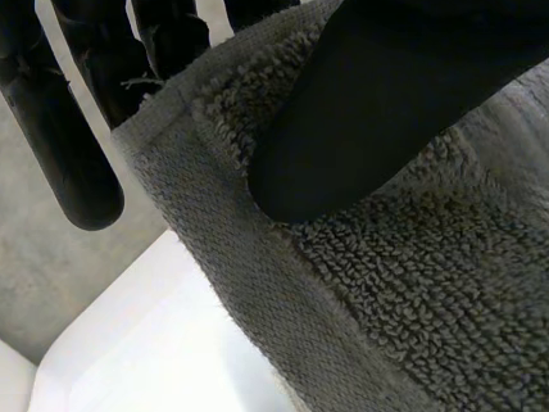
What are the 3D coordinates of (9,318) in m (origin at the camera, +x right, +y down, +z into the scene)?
(-0.317, 0.136, 0.576)

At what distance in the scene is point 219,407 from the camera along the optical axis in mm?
299

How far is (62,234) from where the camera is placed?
1.884 feet

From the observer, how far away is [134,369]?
1.338 ft

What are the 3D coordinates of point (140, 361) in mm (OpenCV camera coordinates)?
(-112, 130, 410)

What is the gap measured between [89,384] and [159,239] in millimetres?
204

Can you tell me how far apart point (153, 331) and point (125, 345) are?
1.62 inches

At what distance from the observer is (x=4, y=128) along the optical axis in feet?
1.73

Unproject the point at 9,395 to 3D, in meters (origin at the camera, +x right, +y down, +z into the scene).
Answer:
(-0.274, 0.197, 0.496)

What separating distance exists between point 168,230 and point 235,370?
1.035 feet

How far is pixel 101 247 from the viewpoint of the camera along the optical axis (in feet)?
1.95

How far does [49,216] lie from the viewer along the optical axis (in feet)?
1.85

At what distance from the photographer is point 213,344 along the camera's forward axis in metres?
0.36

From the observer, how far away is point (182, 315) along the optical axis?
16.48 inches

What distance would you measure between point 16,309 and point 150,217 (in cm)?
19.5

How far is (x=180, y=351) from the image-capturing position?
14.94 inches
